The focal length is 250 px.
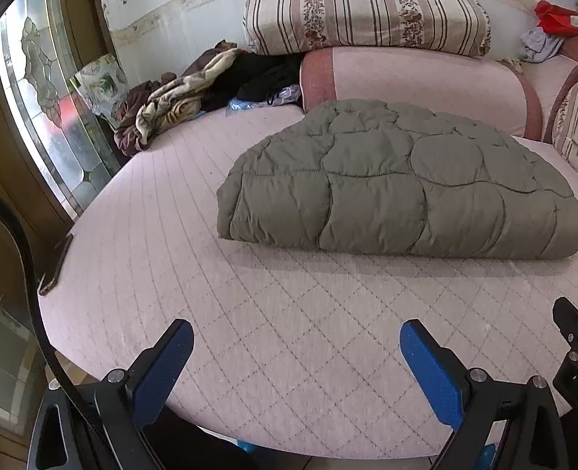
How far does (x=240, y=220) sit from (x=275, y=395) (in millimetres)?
181

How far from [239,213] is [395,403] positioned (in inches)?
9.63

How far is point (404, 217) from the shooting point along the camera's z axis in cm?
22.7

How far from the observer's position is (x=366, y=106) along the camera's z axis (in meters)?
0.374

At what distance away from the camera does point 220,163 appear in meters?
0.518

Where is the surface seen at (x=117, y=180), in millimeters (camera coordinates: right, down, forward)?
(-512, -169, 610)

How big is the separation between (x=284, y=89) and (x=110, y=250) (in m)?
0.677

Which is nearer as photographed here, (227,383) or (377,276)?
(227,383)

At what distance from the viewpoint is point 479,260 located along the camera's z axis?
250 millimetres

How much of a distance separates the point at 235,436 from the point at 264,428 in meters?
0.032

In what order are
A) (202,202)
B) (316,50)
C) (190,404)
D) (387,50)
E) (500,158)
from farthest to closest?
(316,50) > (387,50) > (202,202) > (500,158) > (190,404)

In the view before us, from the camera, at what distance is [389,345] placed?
8.03 inches

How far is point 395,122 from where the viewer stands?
31.3 cm

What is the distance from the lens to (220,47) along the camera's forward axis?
755 millimetres

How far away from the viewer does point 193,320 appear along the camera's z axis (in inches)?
10.00

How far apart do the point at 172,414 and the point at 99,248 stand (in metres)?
0.354

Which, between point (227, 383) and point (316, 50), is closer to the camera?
point (227, 383)

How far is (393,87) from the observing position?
573mm

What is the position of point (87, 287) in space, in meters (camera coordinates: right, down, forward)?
(-0.345, 0.083, 0.319)

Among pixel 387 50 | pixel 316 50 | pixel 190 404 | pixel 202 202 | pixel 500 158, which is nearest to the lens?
pixel 190 404

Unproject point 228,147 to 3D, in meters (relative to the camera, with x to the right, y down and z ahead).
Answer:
(-0.146, -0.213, 0.570)

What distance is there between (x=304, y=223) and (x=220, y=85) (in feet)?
2.608
